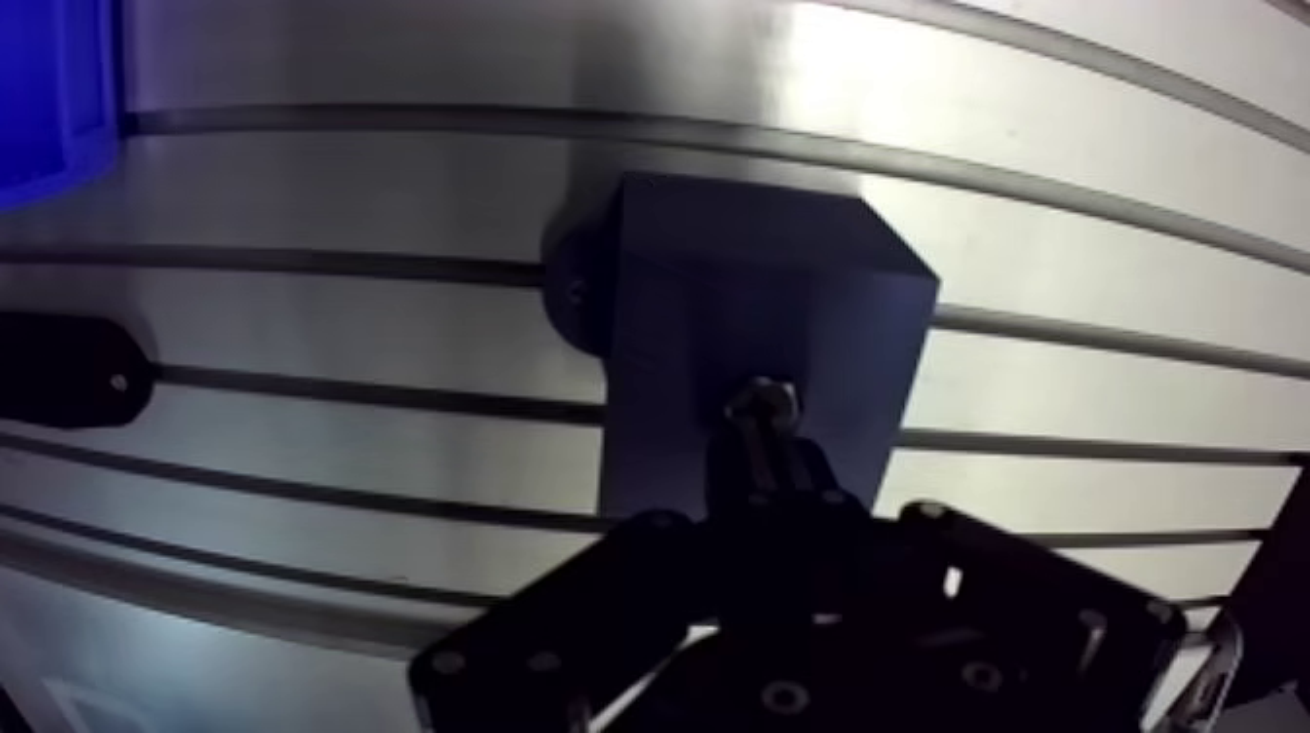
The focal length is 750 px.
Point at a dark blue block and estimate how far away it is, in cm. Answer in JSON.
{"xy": [774, 289], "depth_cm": 16.3}
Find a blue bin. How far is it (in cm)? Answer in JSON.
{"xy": [57, 32], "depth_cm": 16.0}
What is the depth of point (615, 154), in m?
0.218
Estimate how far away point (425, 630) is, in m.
0.320
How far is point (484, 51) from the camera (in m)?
0.203
